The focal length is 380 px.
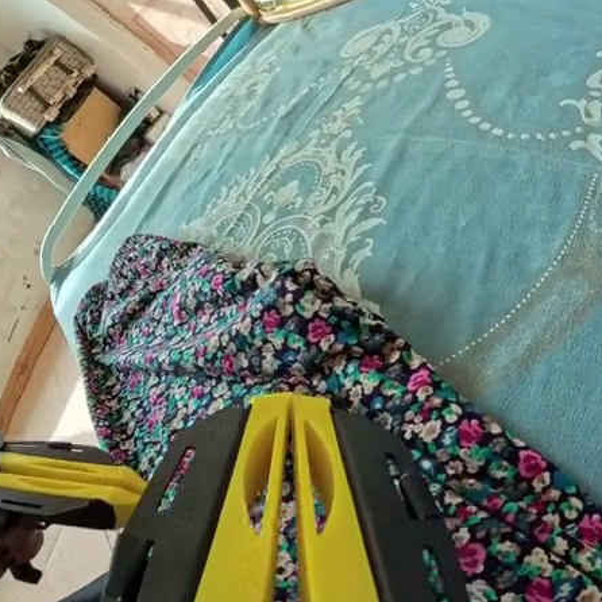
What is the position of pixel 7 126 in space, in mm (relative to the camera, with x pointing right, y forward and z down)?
(-1482, 1598, -1043)

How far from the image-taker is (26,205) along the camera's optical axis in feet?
7.220

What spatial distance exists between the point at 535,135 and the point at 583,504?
255 mm

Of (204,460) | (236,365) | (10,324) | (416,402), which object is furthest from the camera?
(10,324)

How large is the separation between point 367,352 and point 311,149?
28.0cm

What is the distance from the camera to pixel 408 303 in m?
0.242

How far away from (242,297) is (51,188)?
8.763 feet

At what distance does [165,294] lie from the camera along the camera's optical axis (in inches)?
14.88

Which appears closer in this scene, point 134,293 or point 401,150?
point 401,150

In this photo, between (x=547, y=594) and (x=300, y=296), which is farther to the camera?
(x=300, y=296)

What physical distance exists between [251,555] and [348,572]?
0.064 feet

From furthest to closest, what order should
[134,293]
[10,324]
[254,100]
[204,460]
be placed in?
[10,324], [254,100], [134,293], [204,460]

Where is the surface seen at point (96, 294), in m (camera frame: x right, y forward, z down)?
(-0.279, 0.484, -0.021)

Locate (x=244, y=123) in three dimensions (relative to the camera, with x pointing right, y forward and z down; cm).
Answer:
(-8.0, 55.9, -27.2)

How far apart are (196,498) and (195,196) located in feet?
1.663

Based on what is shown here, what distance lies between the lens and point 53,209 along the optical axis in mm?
2326

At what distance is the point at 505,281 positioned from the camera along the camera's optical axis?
21.1 centimetres

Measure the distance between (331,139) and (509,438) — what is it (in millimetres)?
342

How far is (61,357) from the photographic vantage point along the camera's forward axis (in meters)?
2.207

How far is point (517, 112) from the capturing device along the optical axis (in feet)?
0.901

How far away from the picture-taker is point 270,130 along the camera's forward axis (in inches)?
19.44

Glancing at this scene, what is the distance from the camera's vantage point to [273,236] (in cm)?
36.5

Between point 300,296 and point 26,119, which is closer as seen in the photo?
point 300,296
